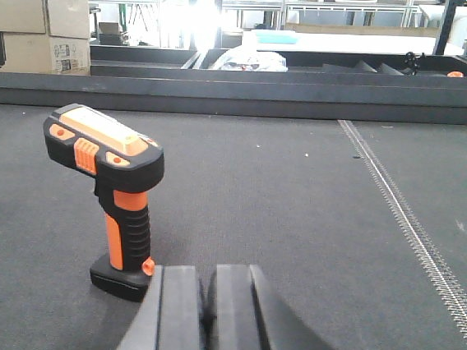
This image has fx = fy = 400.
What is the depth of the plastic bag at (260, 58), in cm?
161.8
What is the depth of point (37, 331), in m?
0.382
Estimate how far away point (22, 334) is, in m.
0.378
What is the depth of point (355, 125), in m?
0.896
